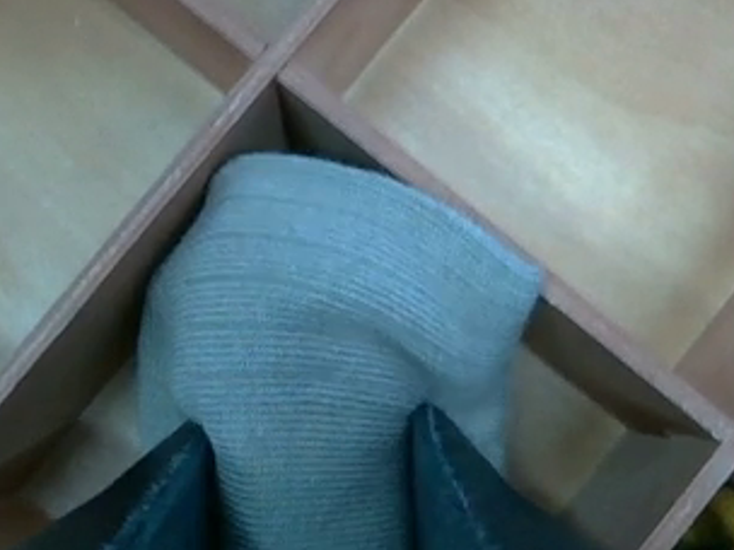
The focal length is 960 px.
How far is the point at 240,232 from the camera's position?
0.428ft

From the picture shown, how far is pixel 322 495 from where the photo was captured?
0.125 meters

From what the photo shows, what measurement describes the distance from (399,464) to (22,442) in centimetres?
6.8

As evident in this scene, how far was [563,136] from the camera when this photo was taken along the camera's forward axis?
0.183m

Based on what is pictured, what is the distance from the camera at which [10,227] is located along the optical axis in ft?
0.588

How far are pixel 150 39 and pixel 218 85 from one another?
1.8cm

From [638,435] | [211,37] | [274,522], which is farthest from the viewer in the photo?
[638,435]

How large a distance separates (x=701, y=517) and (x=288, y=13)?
116mm

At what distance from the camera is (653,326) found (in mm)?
180

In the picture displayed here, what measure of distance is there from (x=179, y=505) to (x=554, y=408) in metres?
0.090

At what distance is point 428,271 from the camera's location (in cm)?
12.9

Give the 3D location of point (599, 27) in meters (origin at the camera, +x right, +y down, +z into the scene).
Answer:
(0.045, -0.047, 0.185)

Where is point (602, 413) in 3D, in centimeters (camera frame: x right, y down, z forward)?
(4.4, 2.6, 17.8)

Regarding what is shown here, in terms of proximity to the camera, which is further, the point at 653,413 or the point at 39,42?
the point at 39,42

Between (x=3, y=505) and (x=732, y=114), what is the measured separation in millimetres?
152

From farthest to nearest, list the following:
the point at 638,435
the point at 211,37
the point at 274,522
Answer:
the point at 638,435, the point at 211,37, the point at 274,522

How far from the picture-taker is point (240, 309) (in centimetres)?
12.8

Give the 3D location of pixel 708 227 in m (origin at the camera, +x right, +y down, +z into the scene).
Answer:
(0.065, -0.009, 0.182)

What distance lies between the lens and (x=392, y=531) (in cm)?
12.7

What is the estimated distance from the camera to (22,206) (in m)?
0.180

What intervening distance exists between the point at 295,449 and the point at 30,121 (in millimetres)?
94

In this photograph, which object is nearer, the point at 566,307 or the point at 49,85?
the point at 566,307

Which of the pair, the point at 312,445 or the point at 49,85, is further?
the point at 49,85
